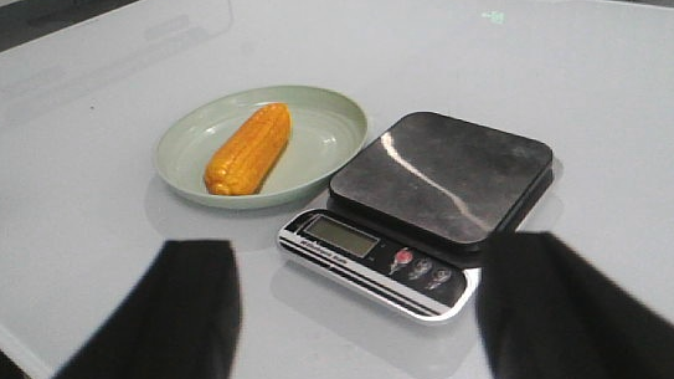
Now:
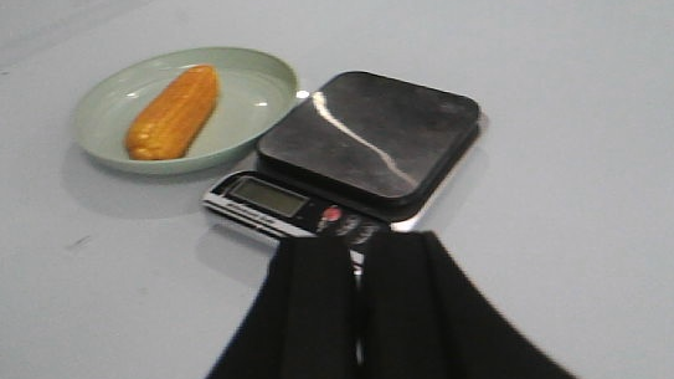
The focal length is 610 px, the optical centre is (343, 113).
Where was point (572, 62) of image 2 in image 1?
[646, 104]
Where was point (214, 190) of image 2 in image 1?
[287, 227]
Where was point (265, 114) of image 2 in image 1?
[334, 152]
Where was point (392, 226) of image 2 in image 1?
[464, 272]
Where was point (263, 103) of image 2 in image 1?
[333, 141]
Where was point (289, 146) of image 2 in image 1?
[360, 185]
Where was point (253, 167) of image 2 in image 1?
[325, 205]
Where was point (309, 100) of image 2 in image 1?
[379, 140]
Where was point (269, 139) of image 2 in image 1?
[341, 178]
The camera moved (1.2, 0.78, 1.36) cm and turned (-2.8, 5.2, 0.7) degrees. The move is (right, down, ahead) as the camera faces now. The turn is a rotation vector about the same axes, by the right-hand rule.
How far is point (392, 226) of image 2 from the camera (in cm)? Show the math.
Same point in image 1: (464, 272)
Lens distortion: small
With the camera's turn undone = (464, 272) rotated by (2.8, -5.2, -0.7) degrees = (408, 237)
Parallax in x = 408 - 392 = 16 px
Pixels from centre = 408 - 343 = 65 px
Depth = (focal length * move right - pixels from centre * move ahead) / parallax = (610 * 1.2 - 65 * 1.36) / 16 = (732 - 88.4) / 16 = 643.6 / 16 = 40.2 cm
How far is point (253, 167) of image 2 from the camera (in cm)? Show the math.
Same point in image 1: (325, 205)
Lens distortion: small
With the camera's turn undone = (325, 205) rotated by (2.8, -5.2, -0.7) degrees = (271, 176)
Parallax in x = 271 - 253 = 18 px
Pixels from centre = 271 - 343 = -72 px
Depth = (focal length * move right - pixels from centre * move ahead) / parallax = (610 * 1.2 - (-72) * 1.36) / 18 = (732 - (-97.92)) / 18 = 829.92 / 18 = 46.1 cm
